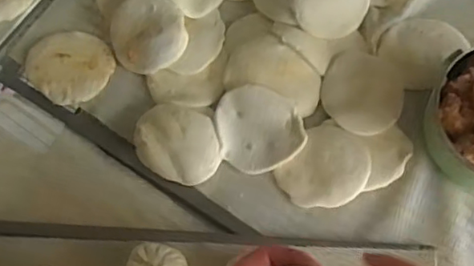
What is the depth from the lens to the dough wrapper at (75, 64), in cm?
66.2
